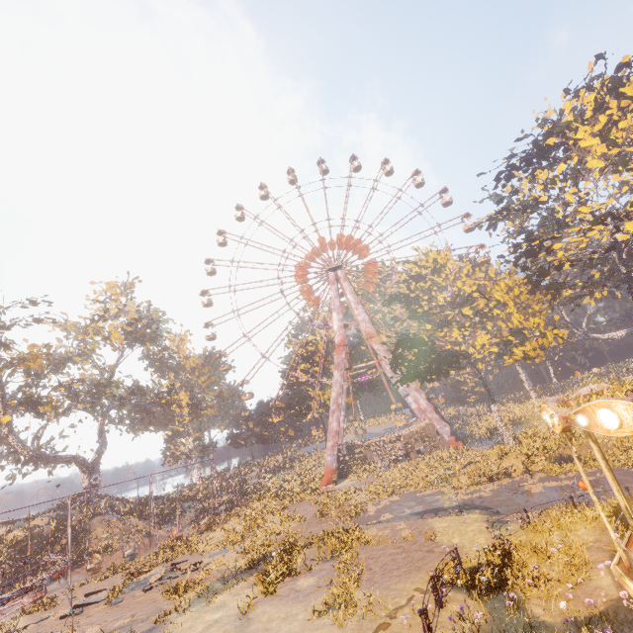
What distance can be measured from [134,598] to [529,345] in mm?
31658

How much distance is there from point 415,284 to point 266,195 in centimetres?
3528

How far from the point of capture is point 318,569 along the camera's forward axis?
14656 mm

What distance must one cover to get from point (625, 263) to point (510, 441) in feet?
70.4

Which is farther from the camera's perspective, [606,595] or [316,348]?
[316,348]

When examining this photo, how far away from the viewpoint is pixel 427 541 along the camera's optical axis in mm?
14609

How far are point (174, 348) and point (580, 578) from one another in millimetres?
73259

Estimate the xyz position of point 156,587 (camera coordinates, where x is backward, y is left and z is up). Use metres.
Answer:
(-18.48, 9.33, -15.80)

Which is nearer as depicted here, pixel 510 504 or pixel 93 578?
pixel 510 504

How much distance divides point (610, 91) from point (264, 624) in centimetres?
4636

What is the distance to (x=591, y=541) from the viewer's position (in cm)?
1046

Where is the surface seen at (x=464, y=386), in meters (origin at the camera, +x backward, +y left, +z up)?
(-55.59, -25.97, -12.25)

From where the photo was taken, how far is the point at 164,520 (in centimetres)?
3625

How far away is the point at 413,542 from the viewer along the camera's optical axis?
1488cm

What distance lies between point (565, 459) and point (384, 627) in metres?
20.1

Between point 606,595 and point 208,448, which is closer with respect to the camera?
point 606,595

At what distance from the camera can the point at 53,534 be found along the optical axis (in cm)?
2942

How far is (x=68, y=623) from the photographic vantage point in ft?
54.1

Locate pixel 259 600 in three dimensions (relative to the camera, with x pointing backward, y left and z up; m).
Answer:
(-13.10, 2.35, -11.77)

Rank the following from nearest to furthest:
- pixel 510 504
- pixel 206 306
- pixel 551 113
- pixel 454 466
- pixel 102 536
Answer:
pixel 510 504 < pixel 454 466 < pixel 102 536 < pixel 551 113 < pixel 206 306

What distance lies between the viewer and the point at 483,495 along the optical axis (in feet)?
67.9

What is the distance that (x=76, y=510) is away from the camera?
33.8 m

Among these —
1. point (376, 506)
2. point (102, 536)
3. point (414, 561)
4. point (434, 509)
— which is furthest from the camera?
point (102, 536)
